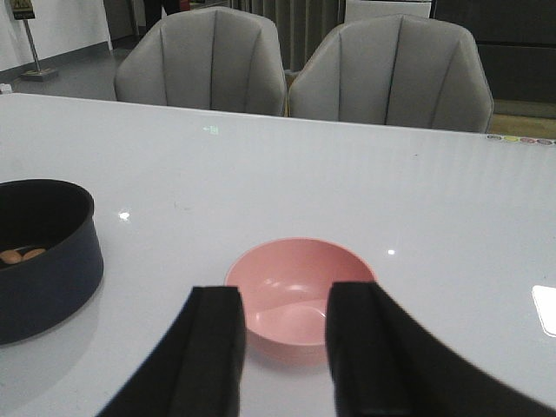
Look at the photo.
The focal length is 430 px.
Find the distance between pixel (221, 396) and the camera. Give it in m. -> 0.078
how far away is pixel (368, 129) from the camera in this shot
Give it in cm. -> 84.3
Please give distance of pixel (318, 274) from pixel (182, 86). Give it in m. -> 0.954
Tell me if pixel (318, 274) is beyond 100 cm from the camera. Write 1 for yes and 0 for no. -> 0
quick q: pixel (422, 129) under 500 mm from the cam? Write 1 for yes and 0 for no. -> 0
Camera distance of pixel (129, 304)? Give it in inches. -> 16.9
